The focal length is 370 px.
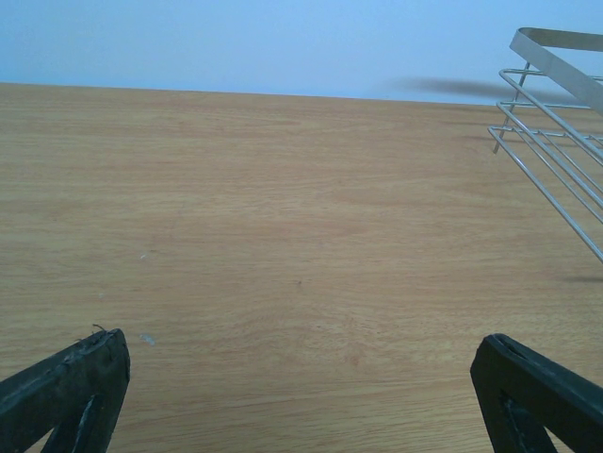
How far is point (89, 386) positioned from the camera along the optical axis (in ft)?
0.257

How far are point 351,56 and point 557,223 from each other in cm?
26.8

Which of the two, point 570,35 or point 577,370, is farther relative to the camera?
point 570,35

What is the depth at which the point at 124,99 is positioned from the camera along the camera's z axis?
0.390 m

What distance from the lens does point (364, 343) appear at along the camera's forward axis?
0.209 metres

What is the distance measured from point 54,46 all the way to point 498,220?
0.458 m

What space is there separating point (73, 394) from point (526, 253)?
11.71 inches

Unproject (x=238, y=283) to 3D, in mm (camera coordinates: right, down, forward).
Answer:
(-37, 37, 230)

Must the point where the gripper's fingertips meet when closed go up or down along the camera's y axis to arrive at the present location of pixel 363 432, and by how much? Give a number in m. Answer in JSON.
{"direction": "down", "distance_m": 0.065}

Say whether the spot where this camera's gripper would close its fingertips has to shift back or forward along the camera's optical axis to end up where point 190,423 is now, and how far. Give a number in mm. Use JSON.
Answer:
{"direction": "forward", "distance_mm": 74}

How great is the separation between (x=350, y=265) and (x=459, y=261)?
3.18 inches

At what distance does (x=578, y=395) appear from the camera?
0.062 m

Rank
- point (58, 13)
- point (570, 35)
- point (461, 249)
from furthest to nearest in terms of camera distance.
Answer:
1. point (58, 13)
2. point (570, 35)
3. point (461, 249)

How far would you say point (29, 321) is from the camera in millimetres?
198

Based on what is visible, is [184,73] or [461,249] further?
[184,73]

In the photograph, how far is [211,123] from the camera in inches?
14.61

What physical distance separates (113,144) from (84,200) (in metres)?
0.078

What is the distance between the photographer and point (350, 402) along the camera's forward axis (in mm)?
184

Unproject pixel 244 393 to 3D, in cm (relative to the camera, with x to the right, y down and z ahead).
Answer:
(-2.7, 8.4, 18.2)

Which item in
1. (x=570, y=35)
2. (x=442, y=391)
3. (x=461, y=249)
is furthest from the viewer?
(x=570, y=35)

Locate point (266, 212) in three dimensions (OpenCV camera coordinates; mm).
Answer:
(-24, -8, 281)

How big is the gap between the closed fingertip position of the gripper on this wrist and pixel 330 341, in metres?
0.118

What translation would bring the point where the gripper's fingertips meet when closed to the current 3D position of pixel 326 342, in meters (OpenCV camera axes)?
(0.015, 0.033, 0.112)

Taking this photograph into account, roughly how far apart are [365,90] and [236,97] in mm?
155

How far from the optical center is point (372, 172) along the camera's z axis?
13.19 inches

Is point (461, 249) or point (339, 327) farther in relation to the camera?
point (461, 249)

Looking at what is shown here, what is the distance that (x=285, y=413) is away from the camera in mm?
176
